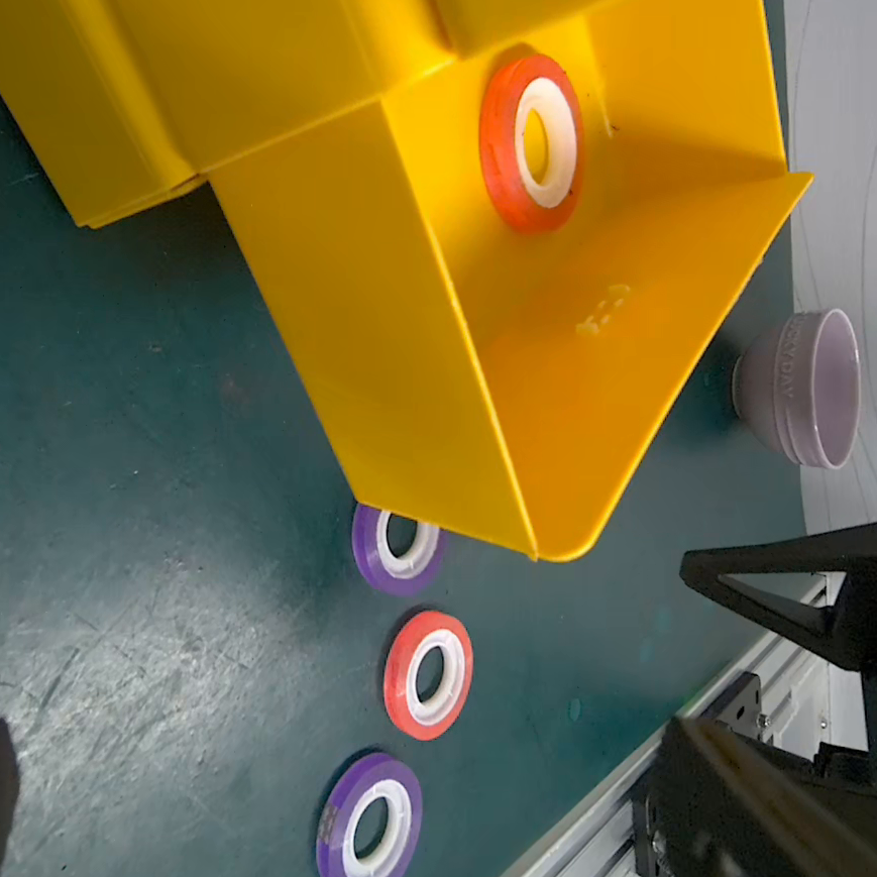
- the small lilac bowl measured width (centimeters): 10.3
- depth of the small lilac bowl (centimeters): 48.9
